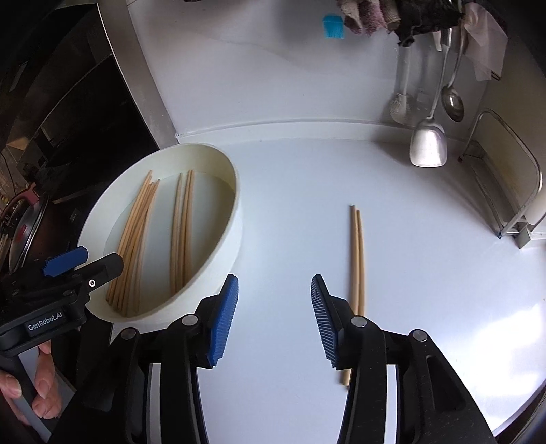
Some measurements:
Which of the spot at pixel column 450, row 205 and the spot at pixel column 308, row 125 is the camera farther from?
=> The spot at pixel column 308, row 125.
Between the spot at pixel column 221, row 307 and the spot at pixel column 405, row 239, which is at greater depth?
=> The spot at pixel column 405, row 239.
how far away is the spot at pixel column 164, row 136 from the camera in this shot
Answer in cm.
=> Around 37.1 centimeters.
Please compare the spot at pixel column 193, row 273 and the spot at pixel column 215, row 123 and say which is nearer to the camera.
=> The spot at pixel column 193, row 273.
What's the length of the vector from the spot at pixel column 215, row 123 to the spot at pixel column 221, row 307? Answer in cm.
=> Around 42.4 centimeters.
